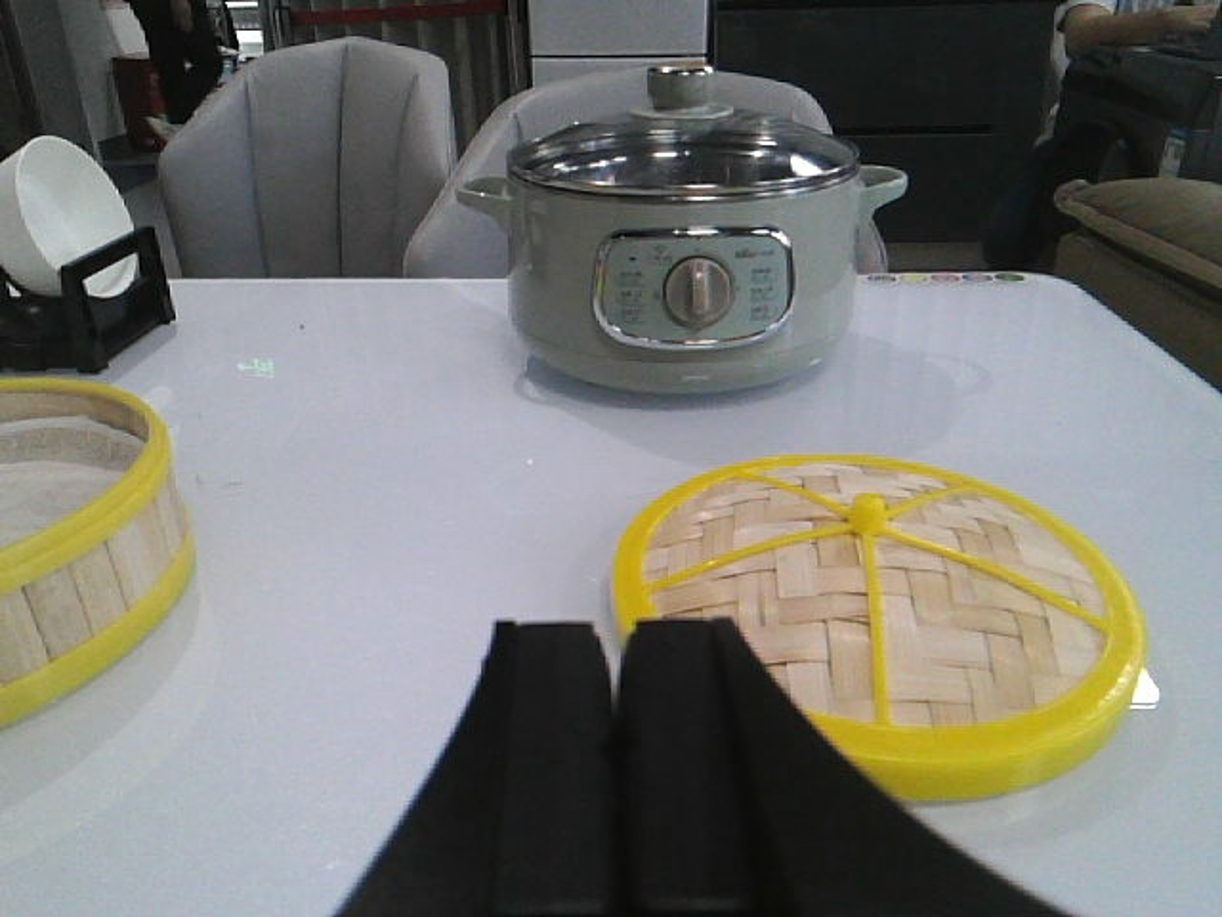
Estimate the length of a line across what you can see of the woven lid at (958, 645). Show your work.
Physical size ~ 21.3 cm
Endpoints: (691, 481), (1106, 736)
Size in pixels = sqrt((1106 - 691)**2 + (736 - 481)**2) = 487 px
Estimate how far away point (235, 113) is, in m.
1.470
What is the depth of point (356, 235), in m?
1.510
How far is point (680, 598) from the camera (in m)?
0.388
